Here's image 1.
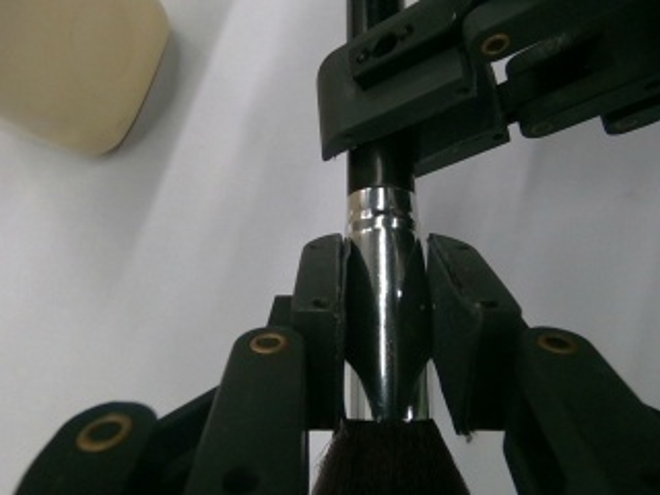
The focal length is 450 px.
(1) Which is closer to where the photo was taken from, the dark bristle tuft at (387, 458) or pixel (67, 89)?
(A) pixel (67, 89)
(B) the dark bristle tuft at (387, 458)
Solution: (B) the dark bristle tuft at (387, 458)
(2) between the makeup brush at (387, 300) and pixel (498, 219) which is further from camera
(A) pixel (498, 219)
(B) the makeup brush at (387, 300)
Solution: (A) pixel (498, 219)
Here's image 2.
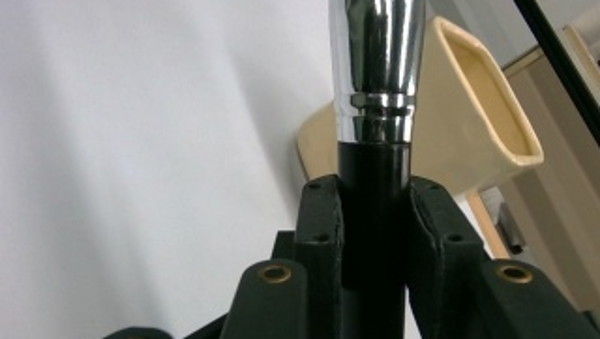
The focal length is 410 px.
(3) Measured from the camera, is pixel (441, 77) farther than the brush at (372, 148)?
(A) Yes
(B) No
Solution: (A) Yes
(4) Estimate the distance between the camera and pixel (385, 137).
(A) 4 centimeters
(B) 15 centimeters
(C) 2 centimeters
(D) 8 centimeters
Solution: (D) 8 centimeters
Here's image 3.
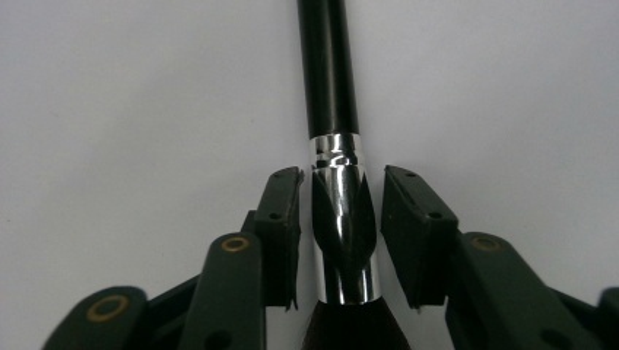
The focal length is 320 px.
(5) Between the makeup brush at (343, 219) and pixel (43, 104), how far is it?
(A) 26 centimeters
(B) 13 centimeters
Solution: (B) 13 centimeters
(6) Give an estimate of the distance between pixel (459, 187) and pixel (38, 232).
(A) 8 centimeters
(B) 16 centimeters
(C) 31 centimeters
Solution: (B) 16 centimeters
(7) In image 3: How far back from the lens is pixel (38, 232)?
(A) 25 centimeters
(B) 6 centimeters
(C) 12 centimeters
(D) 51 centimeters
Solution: (C) 12 centimeters
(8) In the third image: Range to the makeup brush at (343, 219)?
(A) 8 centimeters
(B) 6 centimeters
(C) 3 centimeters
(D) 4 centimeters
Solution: (A) 8 centimeters
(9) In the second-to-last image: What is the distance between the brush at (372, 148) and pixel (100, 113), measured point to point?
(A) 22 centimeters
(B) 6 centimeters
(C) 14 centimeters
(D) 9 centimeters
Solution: (C) 14 centimeters
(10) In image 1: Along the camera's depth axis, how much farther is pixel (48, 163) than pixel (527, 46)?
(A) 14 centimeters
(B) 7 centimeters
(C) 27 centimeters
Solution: (A) 14 centimeters
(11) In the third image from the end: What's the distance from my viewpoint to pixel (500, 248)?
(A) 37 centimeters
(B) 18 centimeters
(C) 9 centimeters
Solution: (B) 18 centimeters
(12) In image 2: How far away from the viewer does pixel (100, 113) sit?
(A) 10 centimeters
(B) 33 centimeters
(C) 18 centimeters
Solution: (C) 18 centimeters
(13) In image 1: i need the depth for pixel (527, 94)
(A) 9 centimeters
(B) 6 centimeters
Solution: (A) 9 centimeters
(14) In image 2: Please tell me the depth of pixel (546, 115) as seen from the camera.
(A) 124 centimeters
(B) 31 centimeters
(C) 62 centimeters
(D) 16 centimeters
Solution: (A) 124 centimeters
